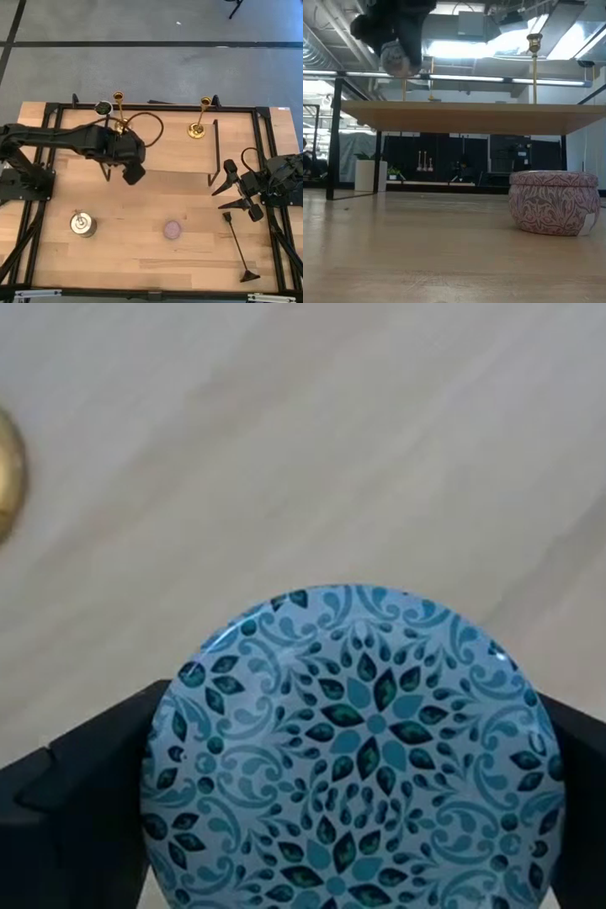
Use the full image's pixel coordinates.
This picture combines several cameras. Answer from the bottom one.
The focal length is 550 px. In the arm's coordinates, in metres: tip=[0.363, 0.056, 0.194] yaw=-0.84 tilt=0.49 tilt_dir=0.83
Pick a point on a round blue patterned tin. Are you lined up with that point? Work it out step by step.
Round blue patterned tin: at (353, 745)
Where the gripper would land: (336, 705)
Offset right in the picture ≈ 0.001 m
Offset up in the picture ≈ -0.005 m
Picture right, in the arm's axes = (cos(yaw), sin(yaw)) = (cos(-0.84), sin(-0.84)) = (0.667, -0.745)
Picture up, in the arm's axes = (-sin(yaw), cos(yaw)) = (0.745, 0.667)
Move = offset right * picture right + offset up * picture up = 0.001 * (0.667, -0.745) + (-0.005) * (0.745, 0.667) = (-0.003, -0.004) m
New position = tip + move = (0.363, 0.056) + (-0.003, -0.004) = (0.360, 0.052) m
Length of the move = sqrt((-0.003)^2 + (-0.004)^2) = 0.005 m
Lined up (within 0.02 m)? 0.005 < 0.02, so yes
